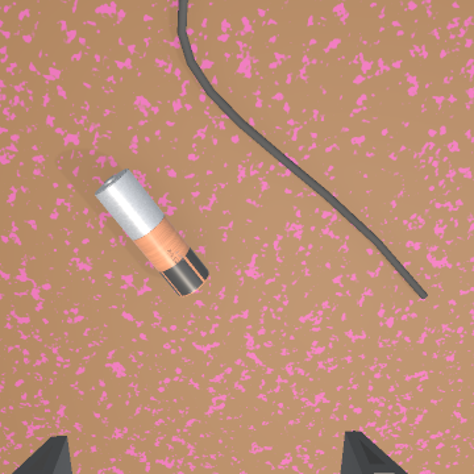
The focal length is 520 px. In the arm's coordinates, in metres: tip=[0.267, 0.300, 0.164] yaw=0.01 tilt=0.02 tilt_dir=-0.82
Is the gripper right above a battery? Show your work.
Battery: at (153, 232)
Where the gripper would land: (201, 233)
Offset right in the image: about -0.023 m
Offset up in the image: about 0.009 m
Image right, in the arm's axes = (cos(yaw), sin(yaw)) = (cos(0.01), sin(0.01)) = (1.000, 0.010)
Image up, in the arm's axes = (-sin(yaw), cos(yaw)) = (-0.010, 1.000)
Move = offset right * image right + offset up * image up = -0.023 * (1.000, 0.010) + 0.009 * (-0.010, 1.000) = (-0.023, 0.009) m
New position = tip + move = (0.267, 0.300) + (-0.023, 0.009) = (0.244, 0.309) m
Distance to move = sqrt((-0.023)^2 + 0.009^2) = 0.025 m
Lined up (within 0.02 m)? 0.025 >= 0.02, so no
